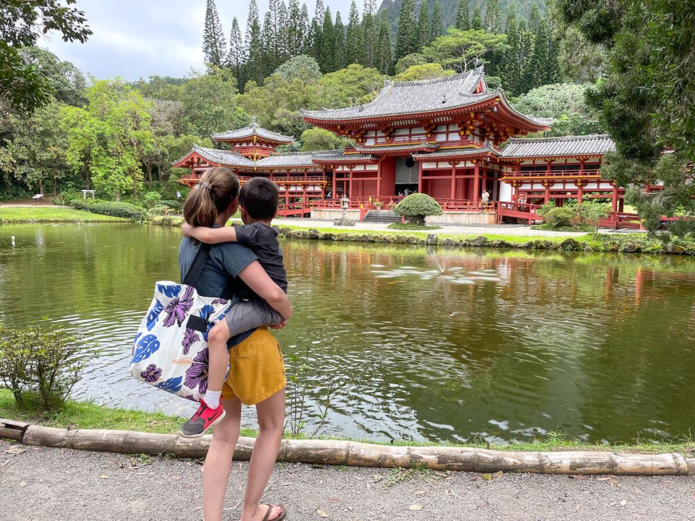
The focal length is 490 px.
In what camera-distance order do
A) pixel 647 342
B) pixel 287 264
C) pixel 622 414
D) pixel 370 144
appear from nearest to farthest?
pixel 622 414 → pixel 647 342 → pixel 287 264 → pixel 370 144

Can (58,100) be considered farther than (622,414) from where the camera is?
Yes

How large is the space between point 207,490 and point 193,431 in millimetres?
267

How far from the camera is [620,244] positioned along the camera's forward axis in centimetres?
1730

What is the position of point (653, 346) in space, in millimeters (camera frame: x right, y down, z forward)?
(4117, 1154, 6621)

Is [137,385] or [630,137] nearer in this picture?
[137,385]

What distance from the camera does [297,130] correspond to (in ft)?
164

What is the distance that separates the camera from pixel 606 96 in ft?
24.2

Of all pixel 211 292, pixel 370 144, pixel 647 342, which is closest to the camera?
pixel 211 292

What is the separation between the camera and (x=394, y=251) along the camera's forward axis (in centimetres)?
1769

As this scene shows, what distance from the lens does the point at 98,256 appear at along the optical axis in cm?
1560

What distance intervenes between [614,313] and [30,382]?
27.4 ft

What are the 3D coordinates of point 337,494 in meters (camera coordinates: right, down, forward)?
(-0.06, 1.32, 2.78)

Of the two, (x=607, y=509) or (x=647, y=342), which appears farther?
(x=647, y=342)

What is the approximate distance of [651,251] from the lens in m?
16.7

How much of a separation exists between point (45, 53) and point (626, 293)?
50.2 m

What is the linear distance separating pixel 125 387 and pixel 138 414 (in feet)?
4.01

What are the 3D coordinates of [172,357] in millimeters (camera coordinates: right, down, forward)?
(-790, 435, 2219)

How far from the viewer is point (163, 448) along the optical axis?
3164mm

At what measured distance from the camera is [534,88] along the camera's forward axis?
4816cm

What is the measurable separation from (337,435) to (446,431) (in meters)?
0.95

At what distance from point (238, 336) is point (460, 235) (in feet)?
59.9

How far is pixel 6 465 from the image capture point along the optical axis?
9.82ft
